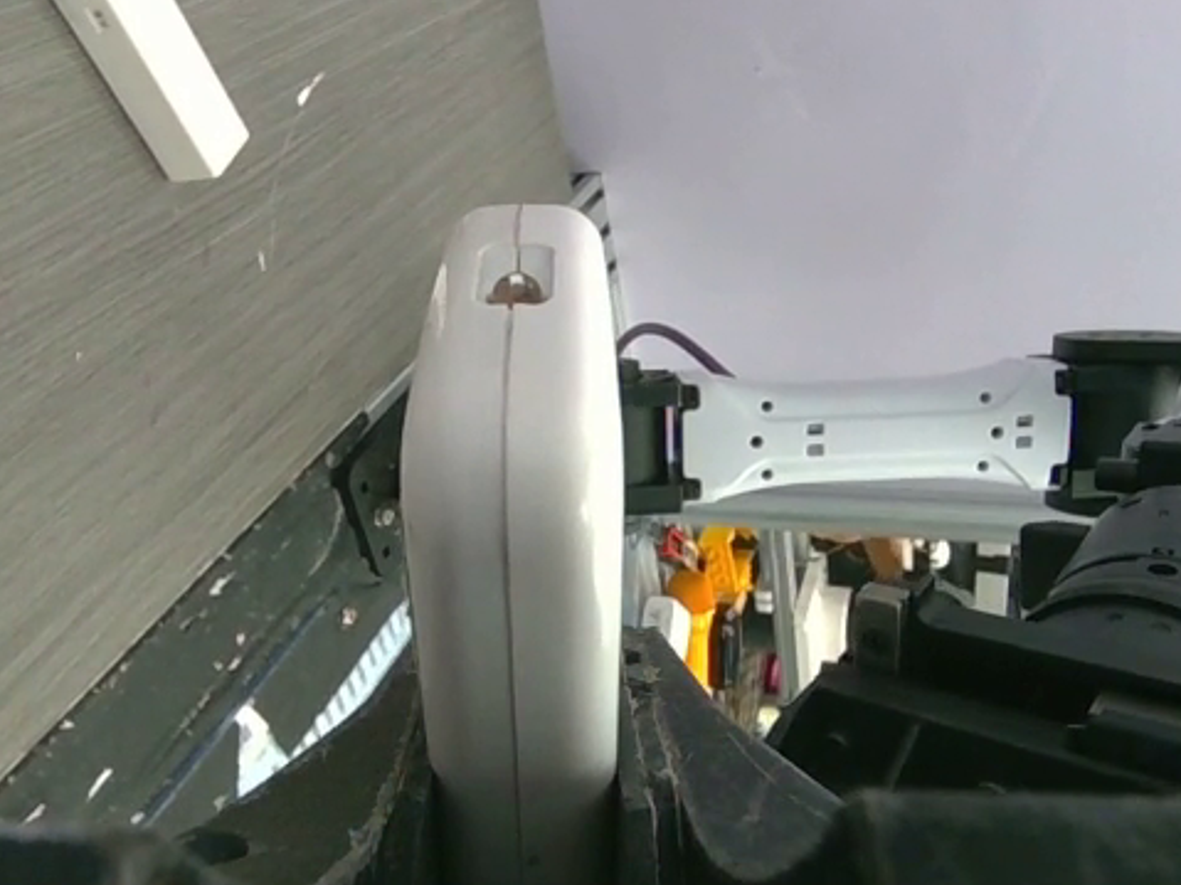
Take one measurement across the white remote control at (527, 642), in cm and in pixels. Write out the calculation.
Real size ≈ 1.6 cm
Opposite edges: (415, 642), (620, 642)
Apparent size = 620 − 415 = 205 px
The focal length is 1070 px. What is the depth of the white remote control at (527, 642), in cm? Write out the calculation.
Distance = focal length × real size ÷ apparent size = 1070 × 1.6 ÷ 205 = 8.4 cm
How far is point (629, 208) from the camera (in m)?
0.829
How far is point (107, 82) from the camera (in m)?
0.381
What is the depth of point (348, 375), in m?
0.533
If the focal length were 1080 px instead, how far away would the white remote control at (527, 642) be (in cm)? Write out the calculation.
Distance = focal length × real size ÷ apparent size = 1080 × 1.6 ÷ 205 = 8.4 cm
